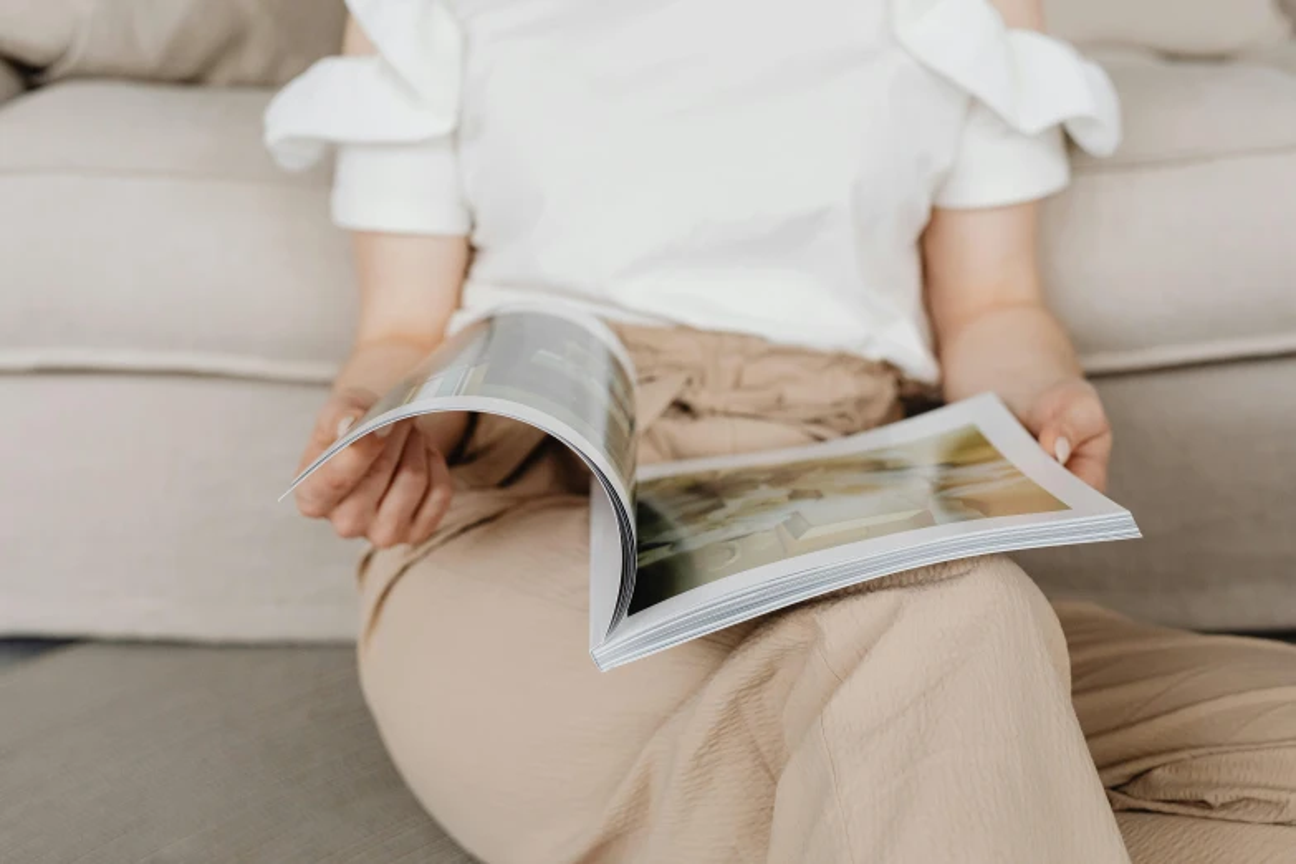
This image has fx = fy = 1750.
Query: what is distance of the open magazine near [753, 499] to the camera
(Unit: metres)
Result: about 0.847 metres
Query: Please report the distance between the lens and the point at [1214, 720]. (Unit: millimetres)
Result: about 824 millimetres
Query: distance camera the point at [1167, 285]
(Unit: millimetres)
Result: about 1104 millimetres
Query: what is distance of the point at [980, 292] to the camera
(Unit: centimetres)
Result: about 103.7 centimetres
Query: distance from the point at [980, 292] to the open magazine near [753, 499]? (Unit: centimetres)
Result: about 26.6 centimetres
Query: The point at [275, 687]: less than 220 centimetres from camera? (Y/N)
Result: Y
